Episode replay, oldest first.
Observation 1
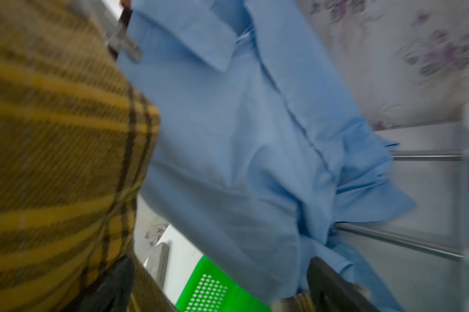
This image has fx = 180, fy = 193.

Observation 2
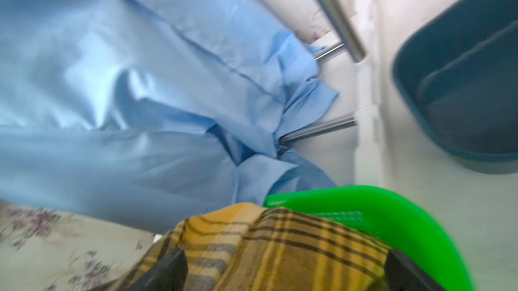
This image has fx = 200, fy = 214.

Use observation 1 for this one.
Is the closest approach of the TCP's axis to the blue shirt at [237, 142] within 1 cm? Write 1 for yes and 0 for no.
0

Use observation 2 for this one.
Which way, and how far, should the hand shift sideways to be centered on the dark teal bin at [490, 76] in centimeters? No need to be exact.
About 22 cm to the right.

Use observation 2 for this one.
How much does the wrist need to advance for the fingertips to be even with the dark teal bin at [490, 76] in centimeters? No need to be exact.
Roughly 17 cm.

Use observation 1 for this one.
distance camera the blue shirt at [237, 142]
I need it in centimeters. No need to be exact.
Depth: 21 cm.

